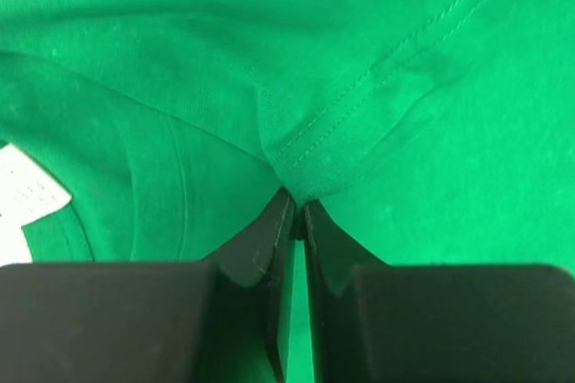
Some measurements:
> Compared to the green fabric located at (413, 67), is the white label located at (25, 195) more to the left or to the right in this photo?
left
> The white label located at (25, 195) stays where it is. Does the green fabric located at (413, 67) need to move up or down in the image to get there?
down
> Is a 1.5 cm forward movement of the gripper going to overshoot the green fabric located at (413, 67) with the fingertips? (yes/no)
No
